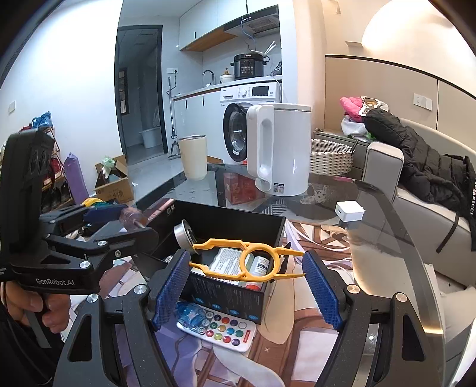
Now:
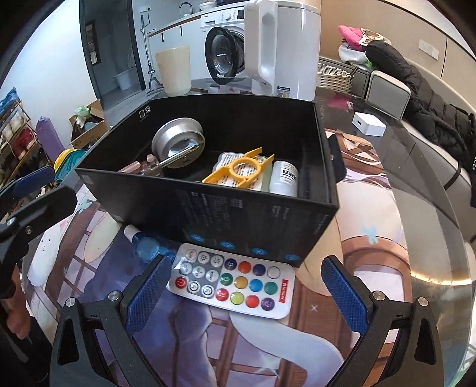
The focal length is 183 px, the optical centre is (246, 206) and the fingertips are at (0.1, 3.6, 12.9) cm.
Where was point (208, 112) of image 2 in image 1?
[214, 217]
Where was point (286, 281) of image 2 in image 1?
[249, 331]
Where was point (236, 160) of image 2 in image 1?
[230, 253]
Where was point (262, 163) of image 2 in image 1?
[246, 259]
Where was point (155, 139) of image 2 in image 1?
[177, 233]
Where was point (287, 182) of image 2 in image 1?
[259, 272]
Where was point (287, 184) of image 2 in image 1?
[259, 273]
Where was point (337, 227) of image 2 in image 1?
[293, 301]
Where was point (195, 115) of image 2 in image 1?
[206, 217]
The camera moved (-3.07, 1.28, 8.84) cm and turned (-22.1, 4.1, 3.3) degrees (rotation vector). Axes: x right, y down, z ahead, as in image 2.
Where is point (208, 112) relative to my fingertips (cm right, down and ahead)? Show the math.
Same point in image 1: (214, 217)
Lens distortion: too large to triangulate
Estimated depth ≈ 16.2 cm
Right of the camera ≈ -3.8 cm
Down from the camera ≈ -9.3 cm
Offset = (right, down, depth) - fingertips = (-3.8, -9.3, 16.2) - (0.1, 3.6, 12.9) = (-3.9, -12.9, 3.3) cm
Would the fingertips close on that exact spot? no
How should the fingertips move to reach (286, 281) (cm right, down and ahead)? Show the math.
Same point in image 1: (249, 331)
Lens distortion: large, but it has little effect on this depth
Without the rotation = (249, 331) rotated by (22.1, -4.1, -3.3) degrees = (241, 246)
Parallax in x = 241 - 286 = -45 px
Pixels from centre = 241 - 246 = -5 px
Depth = (focal length × move right - pixels from centre × move ahead) / parallax = (183 × (-3.07) - (-5) × 8.84) / (-45) = (-561.81 - (-44.2)) / (-45) = -517.61 / (-45) = 11.5 cm
Right of the camera ≈ 2.7 cm
Down from the camera ≈ 5.1 cm
Offset = (right, down, depth) - fingertips = (2.7, 5.1, 11.5) - (0.1, 3.6, 12.9) = (2.6, 1.5, -1.4) cm
Would the fingertips close on that exact spot? maybe
